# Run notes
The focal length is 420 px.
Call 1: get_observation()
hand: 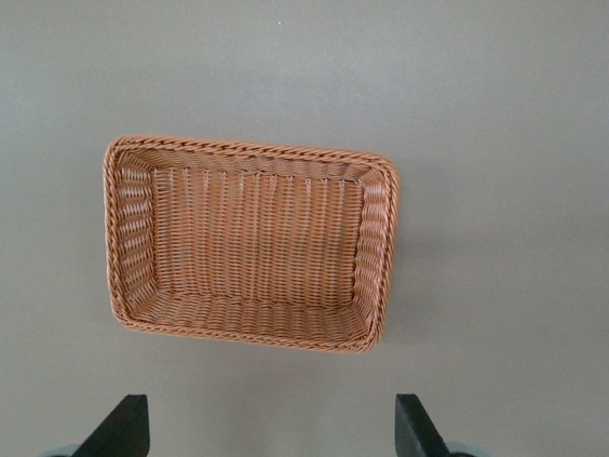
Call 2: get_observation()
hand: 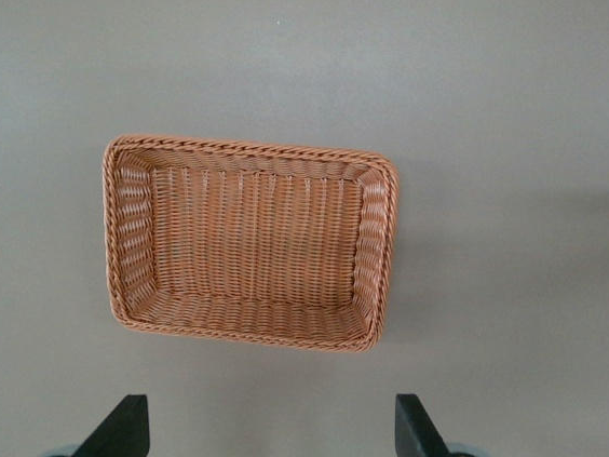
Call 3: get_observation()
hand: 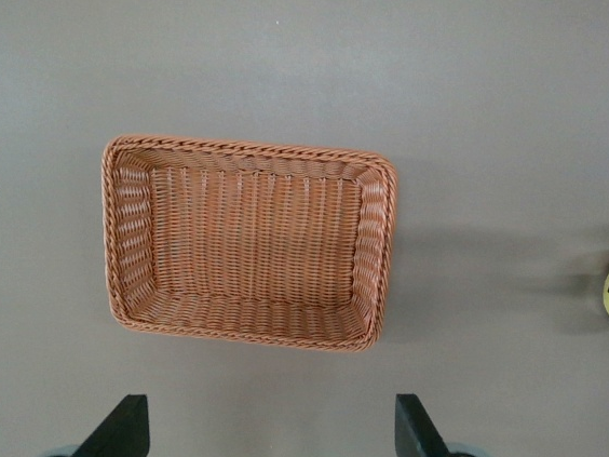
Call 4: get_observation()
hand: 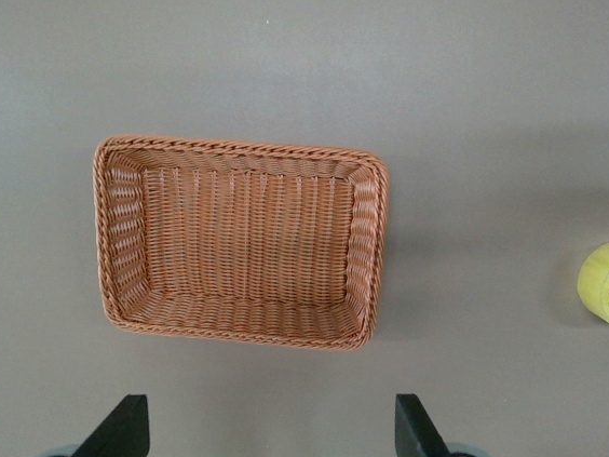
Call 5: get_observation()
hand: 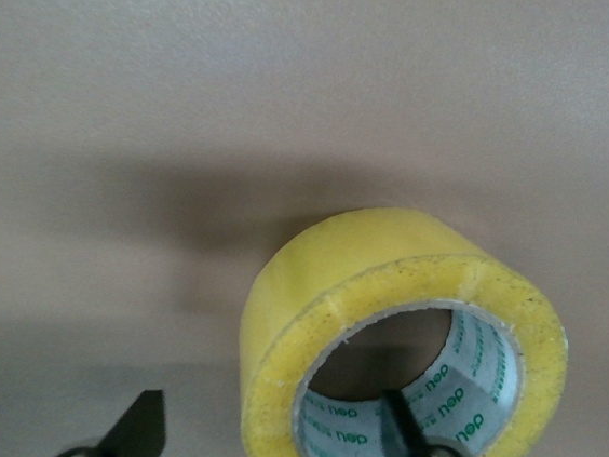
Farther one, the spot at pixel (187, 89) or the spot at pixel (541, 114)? the spot at pixel (541, 114)
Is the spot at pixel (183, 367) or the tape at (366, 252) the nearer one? the tape at (366, 252)
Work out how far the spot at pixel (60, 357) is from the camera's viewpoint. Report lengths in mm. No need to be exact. 154 mm
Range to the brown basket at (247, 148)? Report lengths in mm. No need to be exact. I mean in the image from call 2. 448 mm
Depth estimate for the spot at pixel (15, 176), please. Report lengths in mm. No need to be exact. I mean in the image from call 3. 552 mm
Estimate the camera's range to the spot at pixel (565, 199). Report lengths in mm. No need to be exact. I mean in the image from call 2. 526 mm
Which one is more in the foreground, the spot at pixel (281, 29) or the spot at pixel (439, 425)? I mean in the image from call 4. the spot at pixel (281, 29)
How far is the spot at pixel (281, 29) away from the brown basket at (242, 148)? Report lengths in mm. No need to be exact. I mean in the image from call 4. 159 mm
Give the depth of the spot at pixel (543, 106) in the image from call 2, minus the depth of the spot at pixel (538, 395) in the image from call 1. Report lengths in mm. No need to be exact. -79 mm
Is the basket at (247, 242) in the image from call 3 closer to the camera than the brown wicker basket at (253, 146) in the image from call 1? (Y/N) N
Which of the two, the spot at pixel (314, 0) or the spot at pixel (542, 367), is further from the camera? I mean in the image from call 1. the spot at pixel (542, 367)
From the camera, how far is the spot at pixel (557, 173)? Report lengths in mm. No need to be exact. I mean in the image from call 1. 519 mm
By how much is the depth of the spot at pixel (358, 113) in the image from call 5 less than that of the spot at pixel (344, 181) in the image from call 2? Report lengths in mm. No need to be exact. 390 mm
